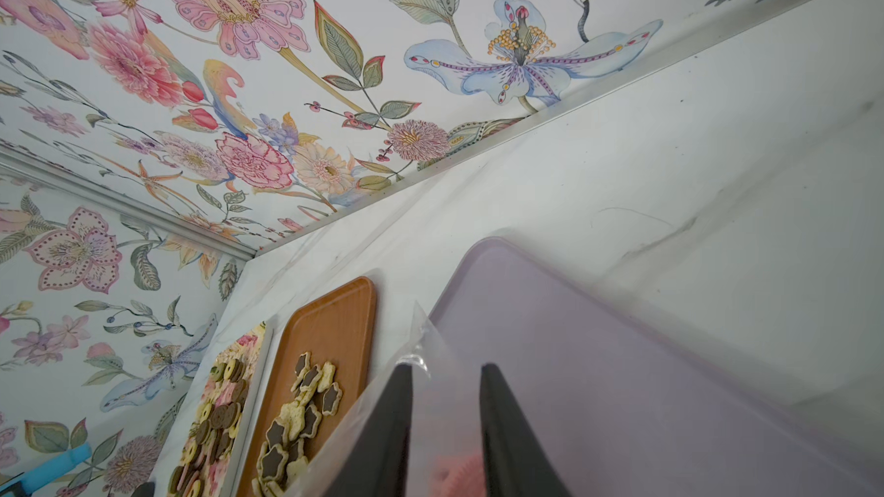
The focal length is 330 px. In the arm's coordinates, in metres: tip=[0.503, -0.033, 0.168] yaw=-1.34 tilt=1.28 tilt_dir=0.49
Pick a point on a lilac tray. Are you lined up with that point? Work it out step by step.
Lilac tray: pixel (648, 428)
Spot straight below the gripper: (626, 448)
Error right in the image ≈ 0.014 m
Error up in the image ≈ 0.007 m
Image right, in the arm's axes = (cos(yaw), sin(yaw)) = (cos(-1.34), sin(-1.34)) = (0.229, -0.973)
Image up, in the arm's axes = (-sin(yaw), cos(yaw)) = (0.973, 0.229)
Move = error right · image right + error up · image up = 0.014 · (0.229, -0.973) + 0.007 · (0.973, 0.229) = (0.010, -0.012) m
New position = tip + move = (0.503, -0.033) + (0.010, -0.012) = (0.513, -0.045) m
Distance to move = √(0.010² + (-0.012)²) = 0.016 m
Lined up (within 0.02 m)? 0.016 < 0.02, so yes
